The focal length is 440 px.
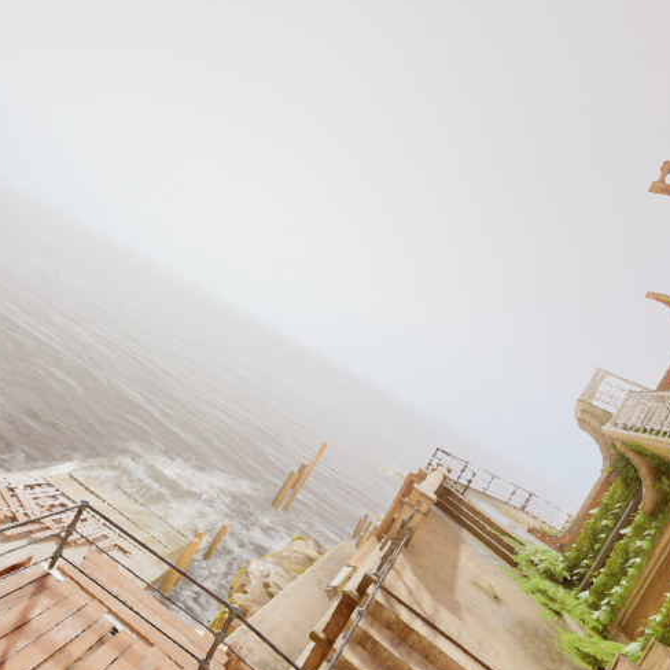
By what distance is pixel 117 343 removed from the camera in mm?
49694

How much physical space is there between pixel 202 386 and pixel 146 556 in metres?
38.4

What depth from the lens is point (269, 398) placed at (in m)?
70.0

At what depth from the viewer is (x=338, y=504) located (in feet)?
124

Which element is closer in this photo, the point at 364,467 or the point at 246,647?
the point at 246,647

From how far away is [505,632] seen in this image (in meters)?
7.80

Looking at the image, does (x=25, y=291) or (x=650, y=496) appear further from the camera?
(x=25, y=291)

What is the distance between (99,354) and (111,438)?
18.9 m

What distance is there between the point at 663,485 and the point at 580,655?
4.53 m

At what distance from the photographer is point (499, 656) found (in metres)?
6.72

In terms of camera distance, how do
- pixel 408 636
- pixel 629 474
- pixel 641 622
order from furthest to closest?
pixel 629 474 > pixel 641 622 > pixel 408 636

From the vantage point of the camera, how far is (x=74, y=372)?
3302cm

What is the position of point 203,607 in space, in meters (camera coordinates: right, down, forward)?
(-5.15, 10.67, 16.12)

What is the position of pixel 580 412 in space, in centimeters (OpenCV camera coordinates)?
(759, 252, 1449)

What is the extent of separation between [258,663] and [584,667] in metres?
6.85

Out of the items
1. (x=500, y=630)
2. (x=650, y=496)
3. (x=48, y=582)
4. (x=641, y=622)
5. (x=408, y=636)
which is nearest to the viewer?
(x=48, y=582)

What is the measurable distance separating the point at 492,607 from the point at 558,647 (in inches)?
53.5

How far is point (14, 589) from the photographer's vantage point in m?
4.38

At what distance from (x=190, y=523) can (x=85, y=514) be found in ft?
17.9

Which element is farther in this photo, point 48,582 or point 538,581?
point 538,581

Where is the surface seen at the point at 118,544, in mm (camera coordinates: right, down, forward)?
(-7950, 7716, 14984)

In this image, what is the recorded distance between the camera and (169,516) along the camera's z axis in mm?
19331

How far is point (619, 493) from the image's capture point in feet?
41.7
